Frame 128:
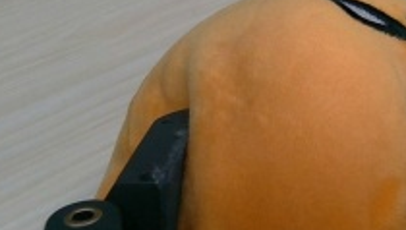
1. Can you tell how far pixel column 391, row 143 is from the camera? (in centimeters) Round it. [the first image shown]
It's roughly 8 cm from the lens.
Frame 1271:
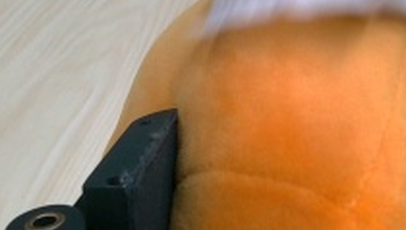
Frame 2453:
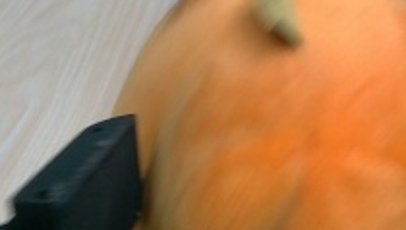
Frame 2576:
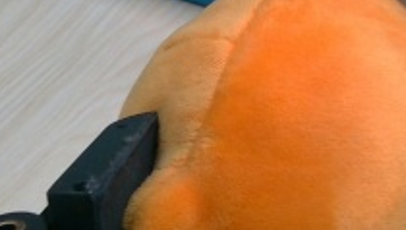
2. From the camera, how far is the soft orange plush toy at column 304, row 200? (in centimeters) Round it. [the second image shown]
Depth: 7 cm.
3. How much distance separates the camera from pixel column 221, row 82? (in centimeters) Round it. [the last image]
Approximately 8 cm.
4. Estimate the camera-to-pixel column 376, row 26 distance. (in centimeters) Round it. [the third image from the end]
9 cm or so.
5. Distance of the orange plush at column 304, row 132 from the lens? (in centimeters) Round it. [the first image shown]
Its depth is about 8 cm.
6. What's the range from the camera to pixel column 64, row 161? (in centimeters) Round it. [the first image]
About 21 cm from the camera.
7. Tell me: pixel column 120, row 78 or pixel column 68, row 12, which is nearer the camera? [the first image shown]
Pixel column 120, row 78 is the nearer one.
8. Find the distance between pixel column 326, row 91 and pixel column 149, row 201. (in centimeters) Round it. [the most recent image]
Straight line: 4 cm.
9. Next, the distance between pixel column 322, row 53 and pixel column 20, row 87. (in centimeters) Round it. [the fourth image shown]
Straight line: 23 cm.
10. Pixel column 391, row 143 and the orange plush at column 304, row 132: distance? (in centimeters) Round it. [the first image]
Close to 2 cm.
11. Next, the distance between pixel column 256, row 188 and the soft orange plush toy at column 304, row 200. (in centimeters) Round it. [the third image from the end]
1 cm
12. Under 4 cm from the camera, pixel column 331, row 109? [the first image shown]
no
